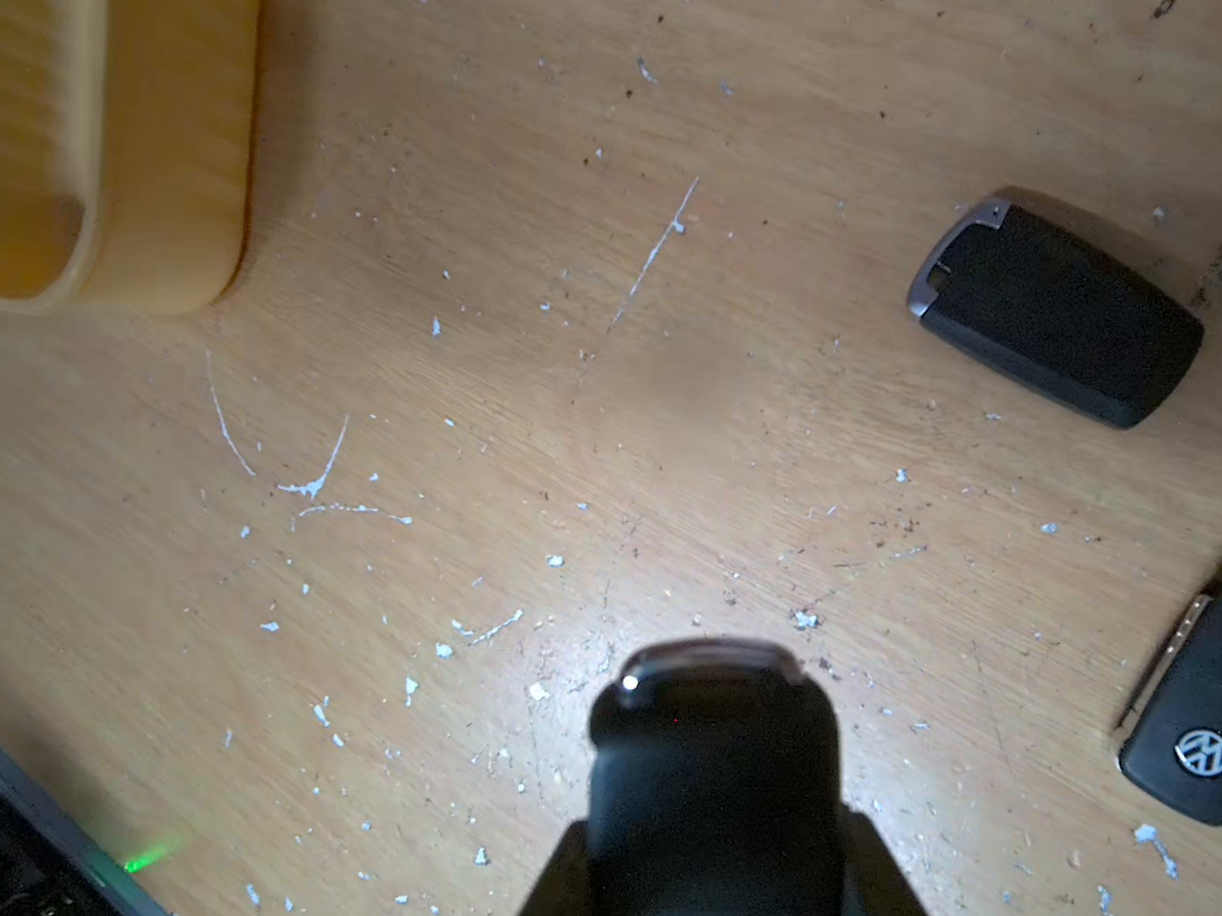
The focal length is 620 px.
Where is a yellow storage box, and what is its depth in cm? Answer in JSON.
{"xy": [63, 71], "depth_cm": 31.6}
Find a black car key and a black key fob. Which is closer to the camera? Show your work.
Black car key: at (715, 847), depth ≈ 7.4 cm
Black key fob: at (1034, 302), depth ≈ 17.8 cm
Comparison: 7.4 < 17.8
Closer: black car key
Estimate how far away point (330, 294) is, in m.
0.284
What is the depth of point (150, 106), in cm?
24.3
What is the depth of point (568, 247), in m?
0.244
